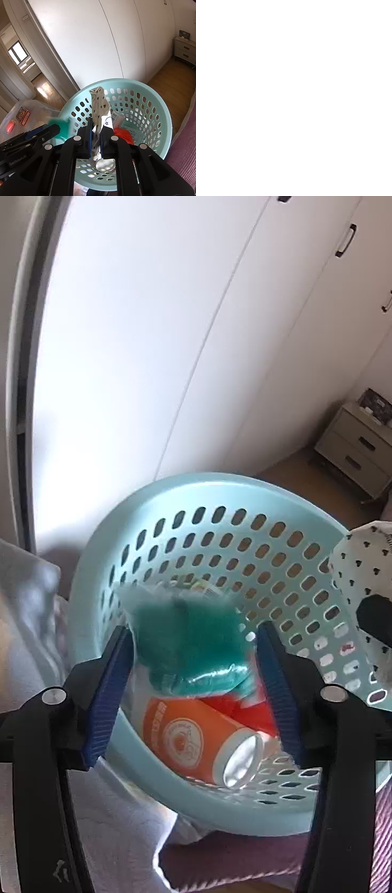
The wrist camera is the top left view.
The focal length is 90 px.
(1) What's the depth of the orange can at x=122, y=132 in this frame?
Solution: 0.253 meters
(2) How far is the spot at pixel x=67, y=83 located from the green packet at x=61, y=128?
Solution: 1.052 meters
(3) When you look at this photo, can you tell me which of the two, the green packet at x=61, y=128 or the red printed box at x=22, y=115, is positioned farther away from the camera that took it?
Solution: the red printed box
